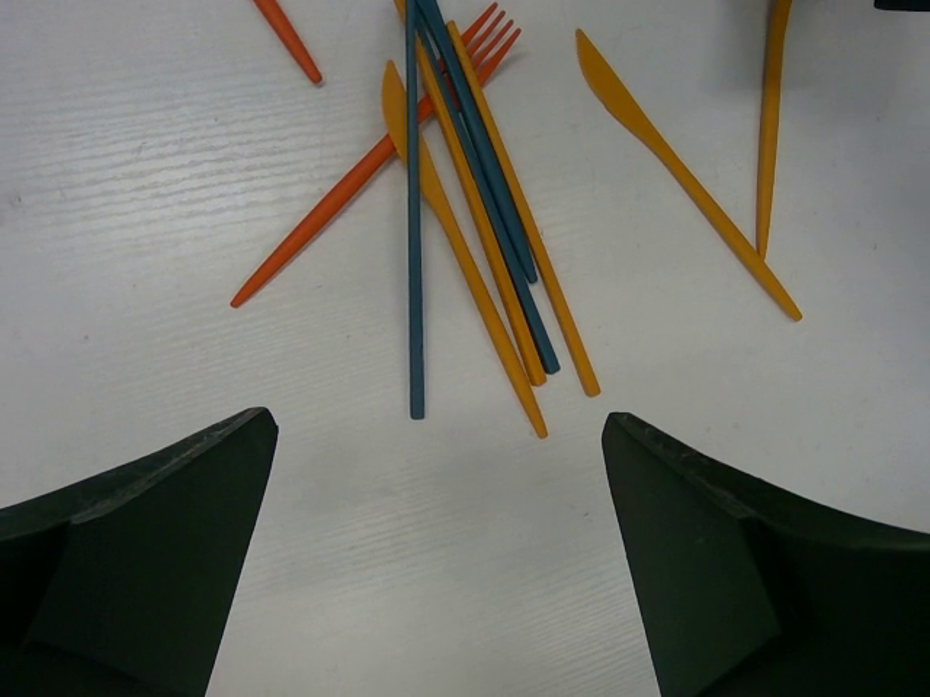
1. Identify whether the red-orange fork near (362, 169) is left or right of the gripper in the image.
Left
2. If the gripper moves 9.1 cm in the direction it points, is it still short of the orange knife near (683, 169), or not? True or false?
True
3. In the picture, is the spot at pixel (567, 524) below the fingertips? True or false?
True
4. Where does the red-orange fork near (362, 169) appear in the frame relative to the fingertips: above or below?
Above
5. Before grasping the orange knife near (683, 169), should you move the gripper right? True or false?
True
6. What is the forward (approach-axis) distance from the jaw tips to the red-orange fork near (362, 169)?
Around 145 mm
